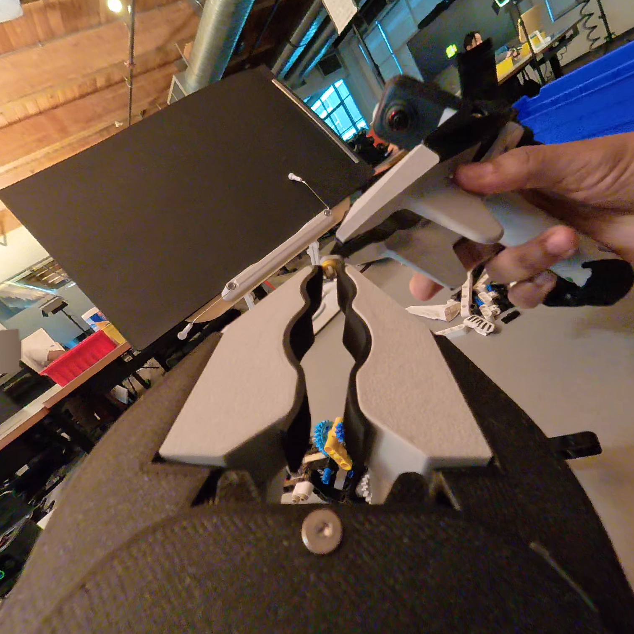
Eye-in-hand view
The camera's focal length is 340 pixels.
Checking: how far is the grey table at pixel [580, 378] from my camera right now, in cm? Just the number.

21.6

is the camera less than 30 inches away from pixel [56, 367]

no

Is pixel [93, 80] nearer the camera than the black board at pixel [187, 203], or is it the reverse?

black board at pixel [187, 203]

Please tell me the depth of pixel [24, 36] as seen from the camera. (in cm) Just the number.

322.7

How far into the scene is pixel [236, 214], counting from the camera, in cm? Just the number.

49.4

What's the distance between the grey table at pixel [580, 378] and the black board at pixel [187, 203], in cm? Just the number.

48.9

